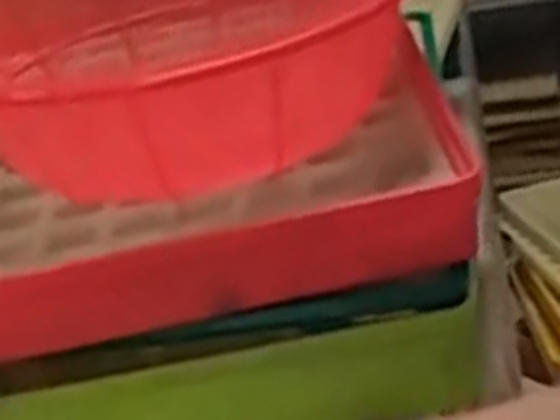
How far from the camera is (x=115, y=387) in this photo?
0.418 meters

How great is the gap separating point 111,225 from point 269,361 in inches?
3.04

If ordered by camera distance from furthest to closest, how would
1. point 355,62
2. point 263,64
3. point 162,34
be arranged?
point 162,34
point 355,62
point 263,64

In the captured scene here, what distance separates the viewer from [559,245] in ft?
3.328

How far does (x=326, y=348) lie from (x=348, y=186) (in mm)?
60

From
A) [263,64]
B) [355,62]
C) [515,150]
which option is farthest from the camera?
[515,150]

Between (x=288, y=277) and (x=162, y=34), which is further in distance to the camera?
(x=162, y=34)

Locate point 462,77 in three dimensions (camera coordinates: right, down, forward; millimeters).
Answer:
(151, -110, 917)

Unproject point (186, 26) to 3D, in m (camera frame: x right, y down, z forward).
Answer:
(-0.047, -0.094, 0.585)

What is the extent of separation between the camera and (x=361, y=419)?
422mm

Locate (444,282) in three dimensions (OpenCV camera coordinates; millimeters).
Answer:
(59, 26, 394)

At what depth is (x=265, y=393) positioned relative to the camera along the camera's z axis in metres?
0.417

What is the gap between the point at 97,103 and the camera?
1.275 feet

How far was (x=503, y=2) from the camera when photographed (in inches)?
66.68

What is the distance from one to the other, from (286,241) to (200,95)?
0.057m

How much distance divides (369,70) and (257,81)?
7.8cm

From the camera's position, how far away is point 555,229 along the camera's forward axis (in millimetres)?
1047

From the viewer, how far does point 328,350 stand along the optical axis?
401 mm

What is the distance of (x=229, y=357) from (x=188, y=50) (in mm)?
231

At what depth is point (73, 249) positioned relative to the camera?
414 millimetres

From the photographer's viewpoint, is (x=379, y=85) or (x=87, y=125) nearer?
(x=87, y=125)

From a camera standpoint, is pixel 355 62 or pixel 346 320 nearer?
pixel 346 320

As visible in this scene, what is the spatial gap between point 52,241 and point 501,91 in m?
1.612
